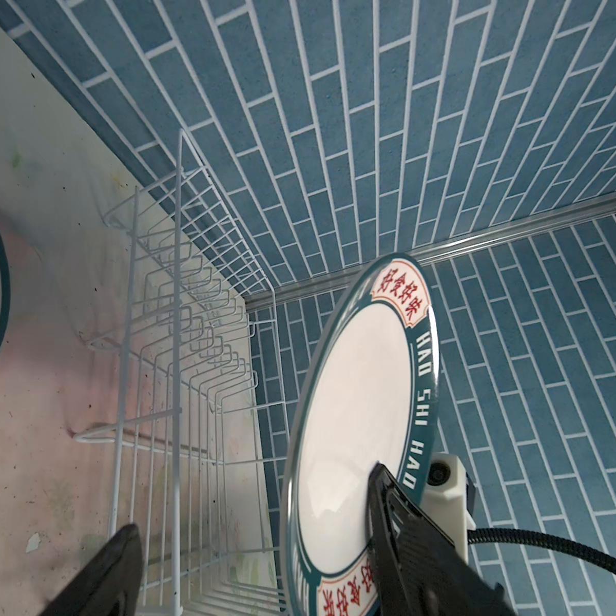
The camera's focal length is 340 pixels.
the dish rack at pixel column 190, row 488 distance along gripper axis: 25 cm.
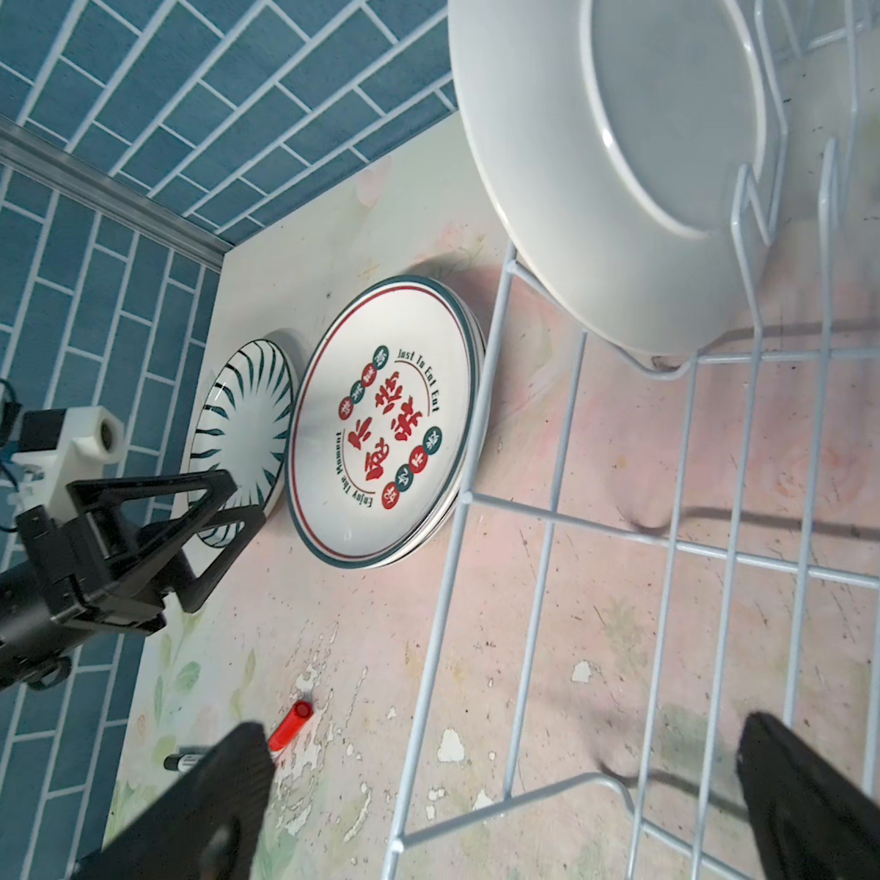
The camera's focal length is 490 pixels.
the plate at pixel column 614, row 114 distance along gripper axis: 14 cm.
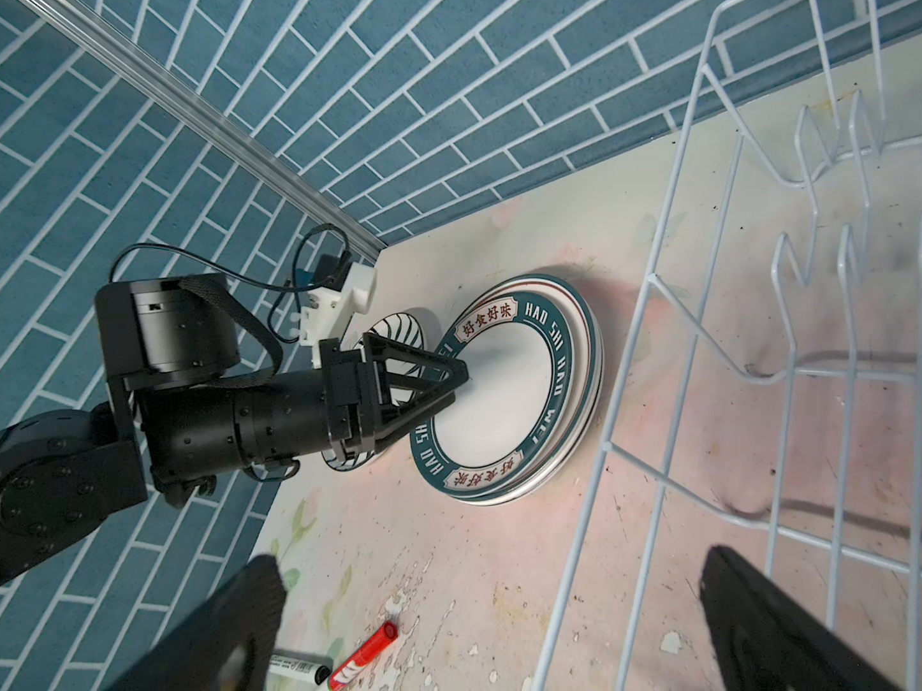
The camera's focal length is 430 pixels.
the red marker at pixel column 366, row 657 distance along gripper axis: 15 cm.
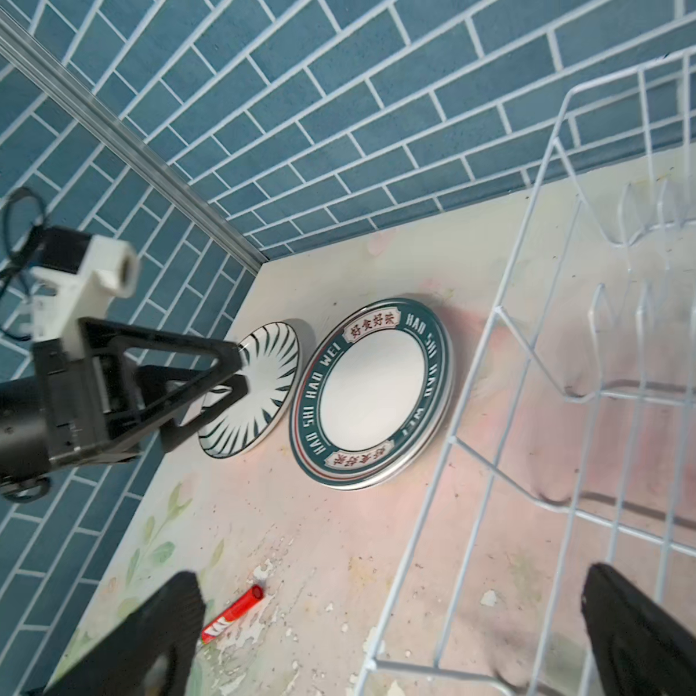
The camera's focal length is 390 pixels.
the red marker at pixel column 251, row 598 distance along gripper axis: 19 cm.
